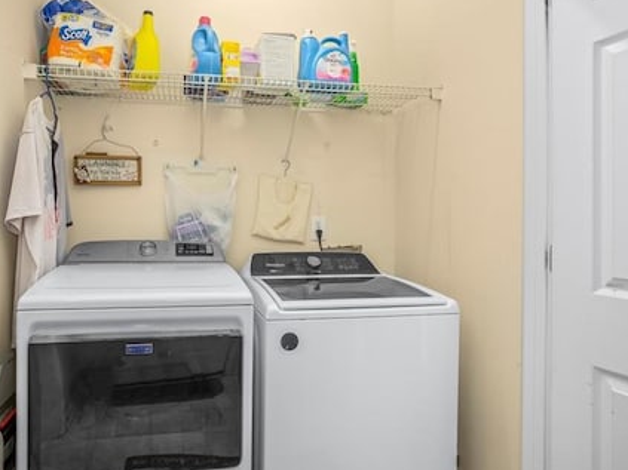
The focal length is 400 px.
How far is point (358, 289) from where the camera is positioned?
1.67 meters

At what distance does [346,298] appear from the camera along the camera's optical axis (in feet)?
4.94

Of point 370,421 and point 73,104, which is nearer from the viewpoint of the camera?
point 370,421

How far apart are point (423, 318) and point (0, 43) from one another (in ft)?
5.84

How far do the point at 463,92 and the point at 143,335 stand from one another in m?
1.56

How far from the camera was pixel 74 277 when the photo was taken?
139 cm

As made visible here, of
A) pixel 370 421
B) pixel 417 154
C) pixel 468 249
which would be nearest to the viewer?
pixel 370 421

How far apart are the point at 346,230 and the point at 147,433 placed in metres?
1.41

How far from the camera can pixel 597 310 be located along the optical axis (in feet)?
4.07

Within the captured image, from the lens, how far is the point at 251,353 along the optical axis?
1.36 m

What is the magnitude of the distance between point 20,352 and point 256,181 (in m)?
1.32

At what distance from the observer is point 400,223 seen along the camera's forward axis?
230 centimetres

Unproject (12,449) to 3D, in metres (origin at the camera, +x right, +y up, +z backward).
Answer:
(-1.08, -0.78, -1.32)

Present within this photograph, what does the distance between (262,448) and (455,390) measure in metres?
0.72

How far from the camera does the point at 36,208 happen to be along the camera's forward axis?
1.31 m

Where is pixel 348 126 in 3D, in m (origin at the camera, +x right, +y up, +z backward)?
(0.17, 0.60, -2.26)

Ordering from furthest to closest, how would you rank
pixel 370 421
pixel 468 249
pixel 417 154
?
pixel 417 154
pixel 468 249
pixel 370 421

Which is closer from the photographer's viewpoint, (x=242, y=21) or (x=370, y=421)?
(x=370, y=421)

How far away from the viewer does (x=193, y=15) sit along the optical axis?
6.45 ft

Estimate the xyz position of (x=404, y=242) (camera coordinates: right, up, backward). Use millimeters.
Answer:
(458, -36, -2250)

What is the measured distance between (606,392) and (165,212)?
1.77 metres

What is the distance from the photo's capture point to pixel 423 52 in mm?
2042
